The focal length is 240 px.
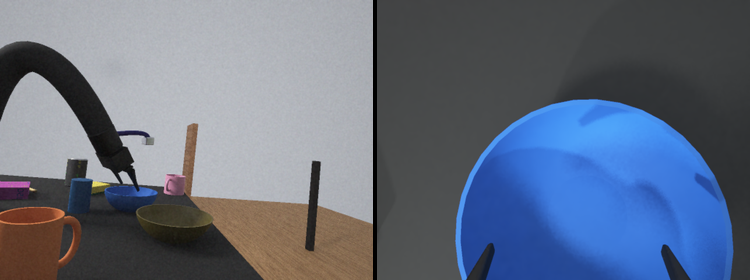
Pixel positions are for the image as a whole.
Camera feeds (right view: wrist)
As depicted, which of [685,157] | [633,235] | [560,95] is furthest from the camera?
[560,95]

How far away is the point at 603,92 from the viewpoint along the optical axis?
7.58 inches

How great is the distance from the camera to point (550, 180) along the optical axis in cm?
18.4

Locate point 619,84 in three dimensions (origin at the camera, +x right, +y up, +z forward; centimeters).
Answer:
(4.5, 4.4, 19.2)

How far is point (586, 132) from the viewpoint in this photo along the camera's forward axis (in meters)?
0.169

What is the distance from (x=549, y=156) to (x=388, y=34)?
18.9 centimetres

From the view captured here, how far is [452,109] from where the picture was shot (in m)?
0.204

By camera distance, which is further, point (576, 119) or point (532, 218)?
point (532, 218)

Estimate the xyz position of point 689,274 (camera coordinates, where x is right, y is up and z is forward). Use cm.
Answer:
(7.5, -7.9, 14.3)

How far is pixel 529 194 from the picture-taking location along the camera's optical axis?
18.1 cm

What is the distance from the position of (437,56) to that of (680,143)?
0.206m

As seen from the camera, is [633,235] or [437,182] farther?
[437,182]

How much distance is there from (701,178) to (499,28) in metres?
0.192

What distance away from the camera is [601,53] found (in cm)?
19.6

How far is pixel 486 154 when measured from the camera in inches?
5.57

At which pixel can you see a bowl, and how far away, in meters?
(593, 199), 0.180 meters

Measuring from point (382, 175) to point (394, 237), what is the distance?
0.171 feet

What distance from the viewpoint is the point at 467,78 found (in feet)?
0.677
